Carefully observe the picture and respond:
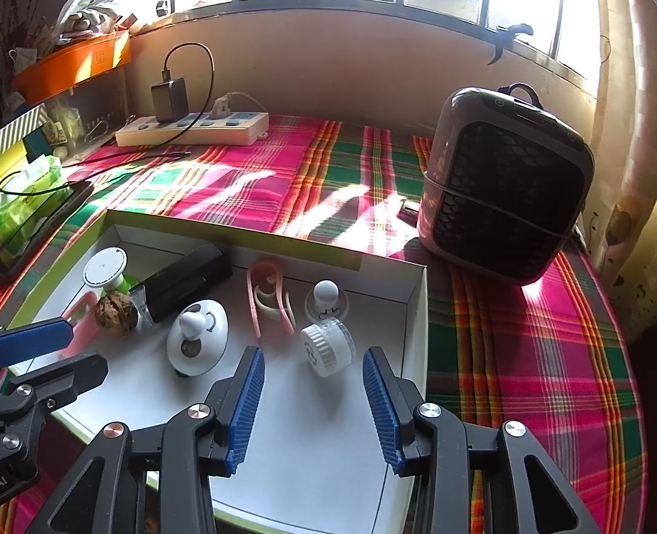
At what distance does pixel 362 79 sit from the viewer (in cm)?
40.7

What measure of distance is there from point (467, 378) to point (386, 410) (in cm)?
9.9

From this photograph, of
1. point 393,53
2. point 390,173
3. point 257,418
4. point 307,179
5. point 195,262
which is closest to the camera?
point 257,418

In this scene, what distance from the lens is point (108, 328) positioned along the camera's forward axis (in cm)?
13.1

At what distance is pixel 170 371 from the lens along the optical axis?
0.14 m

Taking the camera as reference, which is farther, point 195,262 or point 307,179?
point 307,179

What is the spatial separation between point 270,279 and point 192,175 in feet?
0.63

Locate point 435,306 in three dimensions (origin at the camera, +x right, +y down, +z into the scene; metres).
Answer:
(0.072, 0.026, 0.188)

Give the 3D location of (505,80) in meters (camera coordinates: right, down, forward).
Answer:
(0.291, -0.304, 0.344)

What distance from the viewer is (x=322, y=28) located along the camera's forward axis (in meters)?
0.36

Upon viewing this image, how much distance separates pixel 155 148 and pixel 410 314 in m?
0.40

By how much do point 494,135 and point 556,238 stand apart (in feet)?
0.27

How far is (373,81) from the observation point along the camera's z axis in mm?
405

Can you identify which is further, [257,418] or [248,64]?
[248,64]

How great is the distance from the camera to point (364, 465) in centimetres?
11.5

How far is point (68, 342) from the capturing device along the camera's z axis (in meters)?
0.11

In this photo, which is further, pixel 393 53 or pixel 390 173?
pixel 393 53

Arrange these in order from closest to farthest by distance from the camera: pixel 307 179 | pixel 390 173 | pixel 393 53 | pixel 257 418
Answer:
pixel 257 418 < pixel 307 179 < pixel 390 173 < pixel 393 53

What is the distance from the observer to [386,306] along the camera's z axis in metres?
0.18

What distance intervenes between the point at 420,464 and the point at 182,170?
1.100 feet

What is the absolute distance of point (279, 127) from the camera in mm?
399

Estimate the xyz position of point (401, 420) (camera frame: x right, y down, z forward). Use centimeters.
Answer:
(2.1, 4.2, 7.3)

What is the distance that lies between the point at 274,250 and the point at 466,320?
0.13 m
